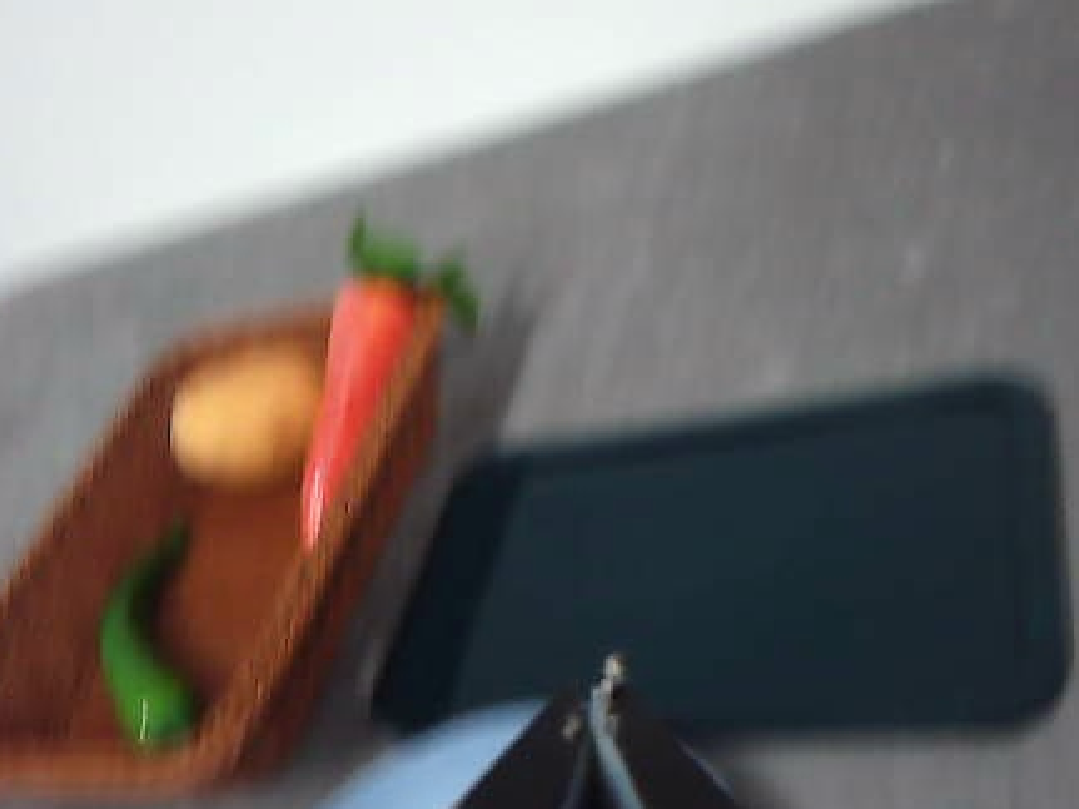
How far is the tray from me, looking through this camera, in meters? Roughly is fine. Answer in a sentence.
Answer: Looking through the camera, the tray is about 0.43 m away.
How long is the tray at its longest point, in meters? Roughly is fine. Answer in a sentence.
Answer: In real life, the tray is about 0.27 m long.
